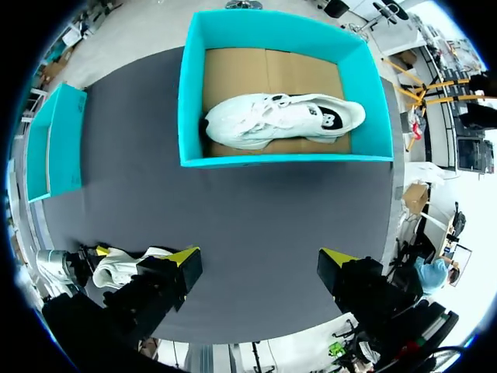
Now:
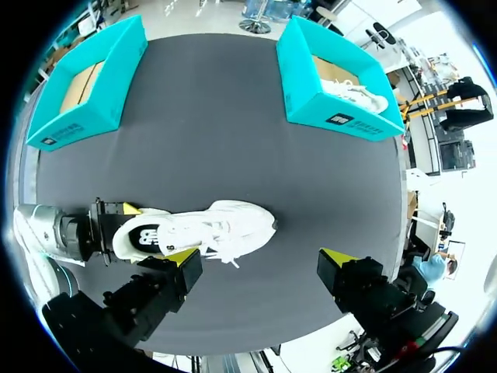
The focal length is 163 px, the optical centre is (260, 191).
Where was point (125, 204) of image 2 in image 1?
[99, 248]
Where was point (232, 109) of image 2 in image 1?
[148, 163]
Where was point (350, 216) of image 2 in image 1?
[293, 258]
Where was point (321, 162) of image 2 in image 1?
[249, 208]
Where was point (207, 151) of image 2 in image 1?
[137, 207]
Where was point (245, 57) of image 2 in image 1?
[161, 87]
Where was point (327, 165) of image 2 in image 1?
[257, 209]
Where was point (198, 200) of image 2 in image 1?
[140, 244]
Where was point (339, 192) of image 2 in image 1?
[276, 236]
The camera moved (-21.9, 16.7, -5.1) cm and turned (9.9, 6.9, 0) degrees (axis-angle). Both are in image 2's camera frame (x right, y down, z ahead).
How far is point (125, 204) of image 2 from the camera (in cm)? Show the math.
Same point in image 1: (99, 248)
Lens distortion: too large to triangulate
Depth by eye ≈ 21.8 cm
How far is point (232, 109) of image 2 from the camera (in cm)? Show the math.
Same point in image 1: (148, 163)
Lens distortion: too large to triangulate
Depth by eye ≈ 32.1 cm
